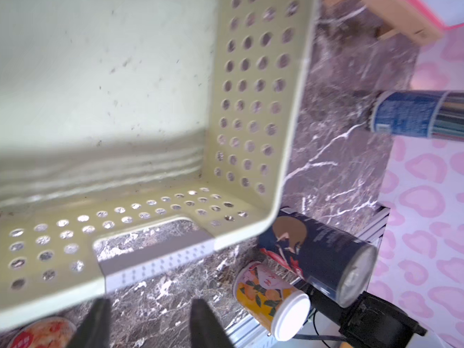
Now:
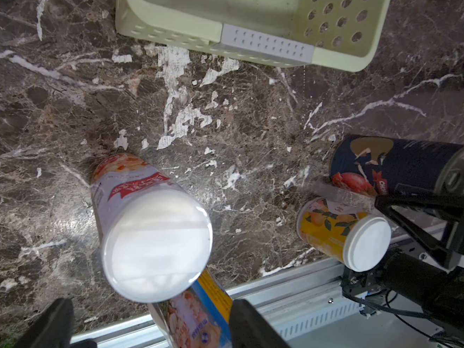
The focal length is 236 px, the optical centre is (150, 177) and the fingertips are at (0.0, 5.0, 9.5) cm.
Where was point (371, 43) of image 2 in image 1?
[274, 196]
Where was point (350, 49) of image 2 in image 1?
[256, 200]
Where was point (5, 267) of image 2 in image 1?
out of view
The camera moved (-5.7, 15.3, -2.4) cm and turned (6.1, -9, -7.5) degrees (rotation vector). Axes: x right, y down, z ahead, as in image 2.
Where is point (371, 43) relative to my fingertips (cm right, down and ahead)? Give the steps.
Same point in image 1: (274, 196)
Lens distortion: small
Corrected for the turn = (274, 196) rotated by (-6.1, 9, 7.5) degrees = (323, 246)
Parallax in y = 246 - 43 = 203 px
Pixels from centre = 246 - 177 = 69 px
Depth = (focal length · move down - pixels from centre · move ahead) / parallax = (236 · 15.3 - 69 · (-2.4)) / 203 = (3610.8 - (-165.6)) / 203 = 3776.4 / 203 = 18.6 cm
Right of the camera ≈ 17.5 cm
Down from the camera ≈ -10.0 cm
Offset = (right, down, depth) - fingertips = (17.5, -10.0, 18.6) - (0.0, 5.0, 9.5) = (17.5, -15.0, 9.1) cm
Is that point where the fingertips would close? no
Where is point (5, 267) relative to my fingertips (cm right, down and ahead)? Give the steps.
Same point in image 1: out of view, so can't triangulate
Estimated depth ≈ 22.8 cm
Right of the camera ≈ -14.0 cm
Down from the camera ≈ 8.1 cm
Offset = (right, down, depth) - fingertips = (-14.0, 8.1, 22.8) - (0.0, 5.0, 9.5) = (-14.0, 3.1, 13.3) cm
Is that point where the fingertips would close? no
